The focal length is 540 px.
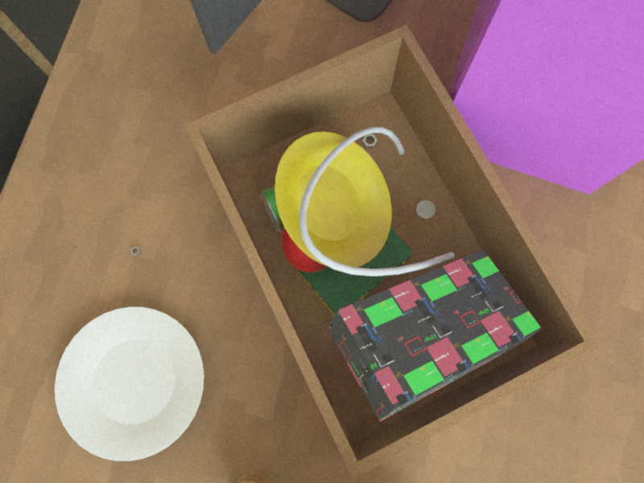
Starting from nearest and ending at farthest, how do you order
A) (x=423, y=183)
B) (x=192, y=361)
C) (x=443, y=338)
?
(x=443, y=338)
(x=192, y=361)
(x=423, y=183)

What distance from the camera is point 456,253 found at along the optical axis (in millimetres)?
644

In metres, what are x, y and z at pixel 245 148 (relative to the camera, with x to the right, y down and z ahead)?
(-0.092, -0.112, 0.650)

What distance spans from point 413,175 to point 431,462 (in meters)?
0.333

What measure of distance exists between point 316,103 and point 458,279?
262 mm

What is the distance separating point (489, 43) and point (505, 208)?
0.525 ft

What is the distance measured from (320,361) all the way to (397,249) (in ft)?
0.505

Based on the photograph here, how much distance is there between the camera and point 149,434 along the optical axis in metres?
0.595

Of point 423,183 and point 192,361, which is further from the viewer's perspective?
point 423,183

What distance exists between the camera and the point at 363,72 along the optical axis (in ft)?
2.011

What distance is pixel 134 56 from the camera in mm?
711

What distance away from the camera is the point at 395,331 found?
481mm

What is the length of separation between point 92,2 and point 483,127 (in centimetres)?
54.2

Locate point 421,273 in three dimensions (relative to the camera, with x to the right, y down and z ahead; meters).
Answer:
(0.118, 0.038, 0.640)

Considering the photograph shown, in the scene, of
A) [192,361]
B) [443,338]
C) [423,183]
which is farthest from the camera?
[423,183]

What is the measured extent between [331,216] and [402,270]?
9.8 centimetres

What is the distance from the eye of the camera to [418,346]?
478 mm

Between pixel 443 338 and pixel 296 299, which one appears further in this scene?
pixel 296 299

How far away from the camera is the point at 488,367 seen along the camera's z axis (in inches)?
24.20

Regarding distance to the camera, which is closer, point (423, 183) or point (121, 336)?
point (121, 336)

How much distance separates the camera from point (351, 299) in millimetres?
600

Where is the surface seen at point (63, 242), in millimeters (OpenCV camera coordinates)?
(-314, 1, 656)

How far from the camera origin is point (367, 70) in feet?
2.008
